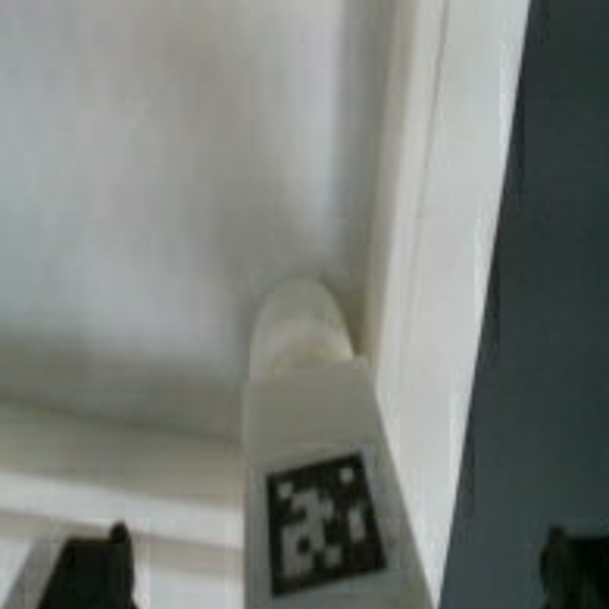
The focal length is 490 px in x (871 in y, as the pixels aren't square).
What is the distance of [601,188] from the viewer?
0.533 feet

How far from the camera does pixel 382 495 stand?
9.7 cm

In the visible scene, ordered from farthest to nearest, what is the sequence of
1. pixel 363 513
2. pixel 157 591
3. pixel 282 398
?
1. pixel 157 591
2. pixel 282 398
3. pixel 363 513

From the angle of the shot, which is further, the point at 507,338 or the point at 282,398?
the point at 507,338

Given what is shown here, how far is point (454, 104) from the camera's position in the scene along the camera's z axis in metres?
0.127

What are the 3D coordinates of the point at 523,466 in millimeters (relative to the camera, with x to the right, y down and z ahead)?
(78, 33, 176)

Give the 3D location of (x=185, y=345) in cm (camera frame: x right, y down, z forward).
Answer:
(-3.8, 0.7, 15.7)

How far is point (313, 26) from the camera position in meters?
0.146

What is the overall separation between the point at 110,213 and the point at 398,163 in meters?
0.086

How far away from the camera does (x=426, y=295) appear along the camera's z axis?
134mm

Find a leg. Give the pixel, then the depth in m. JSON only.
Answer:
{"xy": [320, 438], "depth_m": 0.108}

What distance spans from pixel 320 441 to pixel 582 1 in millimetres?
117

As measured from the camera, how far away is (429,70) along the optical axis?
0.126 m

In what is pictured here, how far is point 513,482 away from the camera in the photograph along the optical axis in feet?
0.579

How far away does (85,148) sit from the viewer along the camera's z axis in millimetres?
146

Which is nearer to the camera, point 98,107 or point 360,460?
point 360,460

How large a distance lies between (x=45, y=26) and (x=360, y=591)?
4.86 inches

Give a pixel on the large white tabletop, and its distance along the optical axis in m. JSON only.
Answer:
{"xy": [170, 188], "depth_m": 0.150}

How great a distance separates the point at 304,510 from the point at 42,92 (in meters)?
0.106
